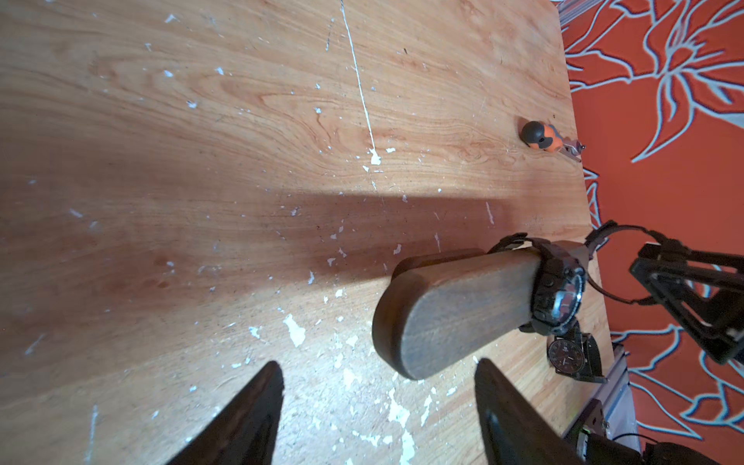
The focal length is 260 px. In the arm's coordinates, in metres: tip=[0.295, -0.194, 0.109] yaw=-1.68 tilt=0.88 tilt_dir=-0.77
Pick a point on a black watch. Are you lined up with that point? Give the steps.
Black watch: pixel (557, 295)
Where the gripper would land if lowered straight down: (292, 331)
Gap right in the picture ≈ 0.152 m
Gap up in the picture ≈ 0.020 m
Picture right, in the arm's axes = (cos(yaw), sin(yaw)) = (cos(-1.68), sin(-1.68)) = (-0.109, -0.994)
Picture up, in the arm's axes = (-sin(yaw), cos(yaw)) = (0.994, -0.109)
Move = gap right * picture right + gap up * picture up = 0.152 * (-0.109, -0.994) + 0.020 * (0.994, -0.109) = (0.003, -0.153) m
New position = tip + move = (0.295, -0.194) + (0.003, -0.153) = (0.298, -0.347) m
Distance to move = sqrt(0.003^2 + (-0.153)^2) = 0.153 m
Lined up (within 0.02 m)? 0.153 >= 0.02, so no
